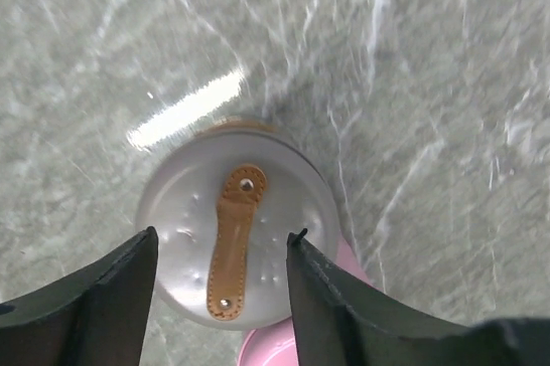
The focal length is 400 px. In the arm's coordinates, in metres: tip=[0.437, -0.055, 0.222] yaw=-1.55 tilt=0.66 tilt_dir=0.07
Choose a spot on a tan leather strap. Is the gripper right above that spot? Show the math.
Tan leather strap: pixel (244, 188)
Where the gripper would land: (228, 211)
Error right in the image ~ 0.007 m
Error up in the image ~ 0.011 m
Image right, in the arm's axes = (cos(yaw), sin(yaw)) = (cos(-1.55), sin(-1.55)) = (0.021, -1.000)
Image up, in the arm's axes = (-sin(yaw), cos(yaw)) = (1.000, 0.021)
Move = error right * image right + error up * image up = 0.007 * (0.021, -1.000) + 0.011 * (1.000, 0.021) = (0.011, -0.007) m
New position = tip + move = (0.437, -0.055) + (0.011, -0.007) = (0.448, -0.062) m
Length of the move = sqrt(0.011**2 + (-0.007)**2) = 0.013 m
Lined up (within 0.02 m)? 0.013 < 0.02, so yes
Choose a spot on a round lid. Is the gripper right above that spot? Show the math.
Round lid: pixel (181, 205)
Where the gripper would land: (228, 211)
Error right in the image ~ -0.024 m
Error up in the image ~ 0.000 m
Image right, in the arm's axes = (cos(yaw), sin(yaw)) = (cos(-1.55), sin(-1.55)) = (0.021, -1.000)
Image up, in the arm's axes = (-sin(yaw), cos(yaw)) = (1.000, 0.021)
Move = error right * image right + error up * image up = -0.024 * (0.021, -1.000) + 0.000 * (1.000, 0.021) = (-0.001, 0.024) m
New position = tip + move = (0.437, -0.055) + (-0.001, 0.024) = (0.436, -0.031) m
Length of the move = sqrt((-0.001)**2 + 0.024**2) = 0.024 m
Lined up (within 0.02 m)? 0.024 >= 0.02, so no
